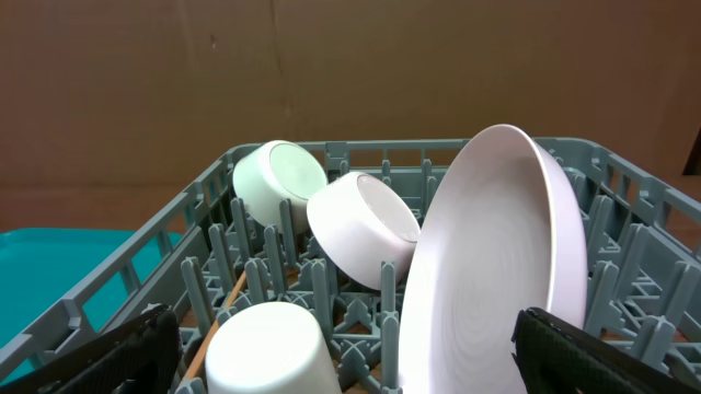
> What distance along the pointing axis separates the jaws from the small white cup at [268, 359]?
approximately 3.9 cm
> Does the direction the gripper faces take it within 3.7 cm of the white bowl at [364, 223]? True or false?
false
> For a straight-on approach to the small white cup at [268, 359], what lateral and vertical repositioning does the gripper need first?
3.4 cm to the left and 5.8 cm down
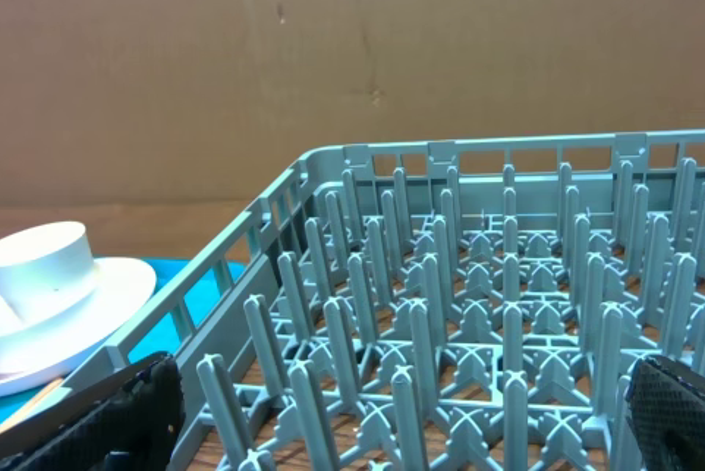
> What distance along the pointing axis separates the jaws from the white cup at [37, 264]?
approximately 24.7 cm
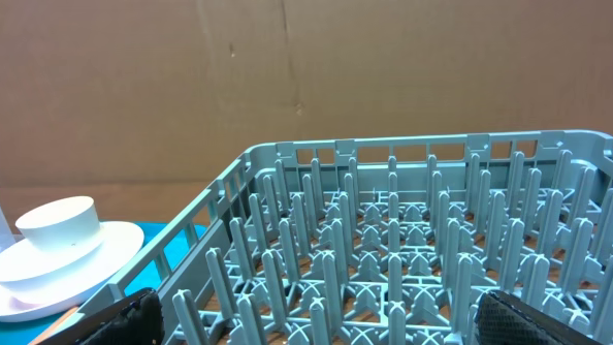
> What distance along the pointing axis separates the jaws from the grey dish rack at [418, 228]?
approximately 28.4 cm
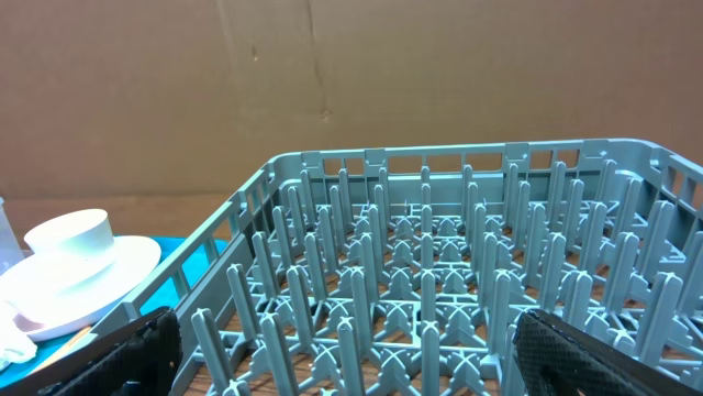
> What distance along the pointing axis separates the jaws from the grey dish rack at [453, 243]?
approximately 28.6 cm
